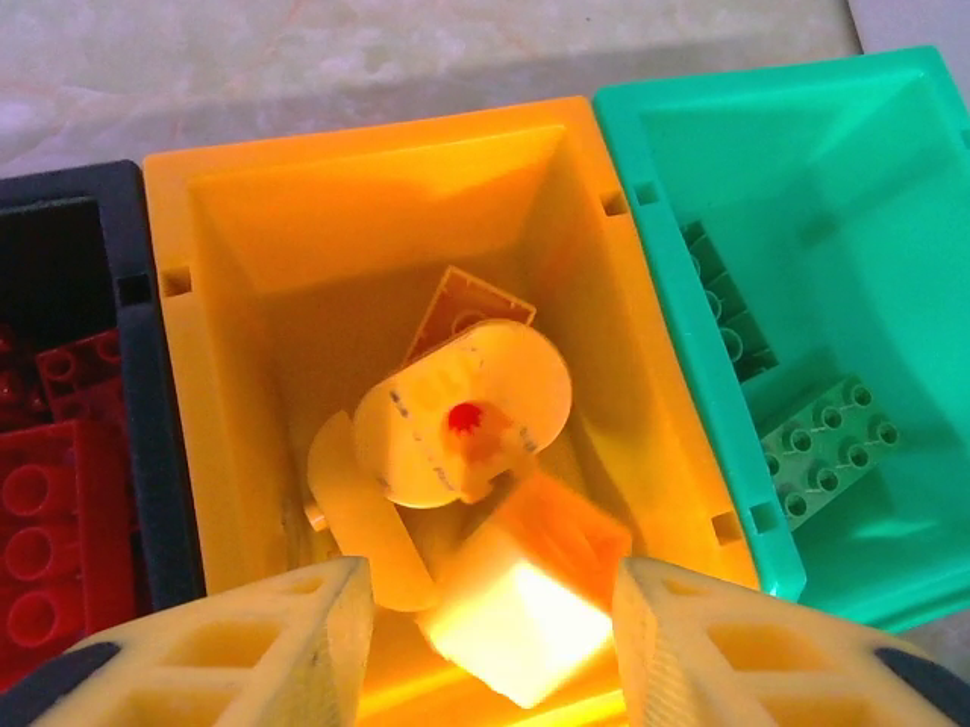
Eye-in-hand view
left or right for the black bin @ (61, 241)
left

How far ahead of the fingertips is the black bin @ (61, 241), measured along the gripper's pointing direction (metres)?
approx. 0.078 metres

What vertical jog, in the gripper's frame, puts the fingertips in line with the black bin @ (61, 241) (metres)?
0.025 metres up

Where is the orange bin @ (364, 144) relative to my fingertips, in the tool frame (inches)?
1.4 inches to the left / 1.8 inches up / 3.7 inches forward

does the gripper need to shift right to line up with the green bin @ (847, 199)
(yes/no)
yes

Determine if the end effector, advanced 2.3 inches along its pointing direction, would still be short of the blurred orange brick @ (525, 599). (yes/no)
no

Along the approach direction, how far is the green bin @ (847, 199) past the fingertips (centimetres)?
approx. 16.1 centimetres

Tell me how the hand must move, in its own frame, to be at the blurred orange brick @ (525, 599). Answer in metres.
0.008 metres to the right / 0.043 metres down / 0.025 metres forward

